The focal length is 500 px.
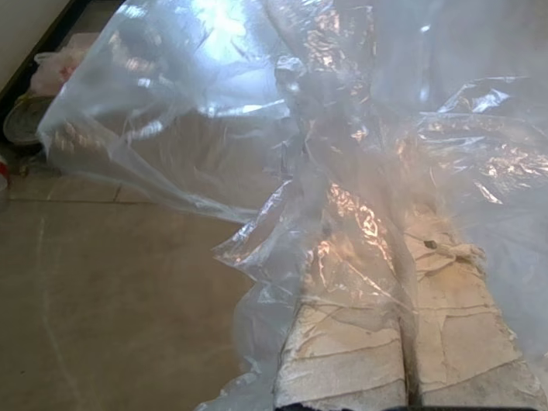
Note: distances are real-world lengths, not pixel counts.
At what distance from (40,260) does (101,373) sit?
279mm

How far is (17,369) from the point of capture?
85.8 cm

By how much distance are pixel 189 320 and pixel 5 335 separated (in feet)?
1.035

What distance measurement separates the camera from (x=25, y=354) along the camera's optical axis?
87.4cm

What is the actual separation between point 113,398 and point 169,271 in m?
0.225

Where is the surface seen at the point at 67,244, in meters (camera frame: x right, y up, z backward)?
(-0.384, -0.073, -1.004)

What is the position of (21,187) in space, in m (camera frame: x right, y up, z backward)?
(-0.521, 0.039, -1.118)

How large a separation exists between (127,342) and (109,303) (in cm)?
8.9

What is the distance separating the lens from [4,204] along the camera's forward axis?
1.098 metres

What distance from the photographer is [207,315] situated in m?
0.858

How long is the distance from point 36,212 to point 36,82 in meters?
0.334

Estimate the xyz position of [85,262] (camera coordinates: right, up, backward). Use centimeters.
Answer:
(-34.1, -10.4, -97.3)

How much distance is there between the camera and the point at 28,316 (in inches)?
36.27

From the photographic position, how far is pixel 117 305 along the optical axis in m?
0.901

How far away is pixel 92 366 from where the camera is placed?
2.752 feet

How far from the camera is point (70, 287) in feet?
3.096

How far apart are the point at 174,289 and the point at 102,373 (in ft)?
0.552

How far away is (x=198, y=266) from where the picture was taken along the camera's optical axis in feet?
3.028

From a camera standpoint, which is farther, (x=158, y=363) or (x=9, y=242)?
(x=9, y=242)
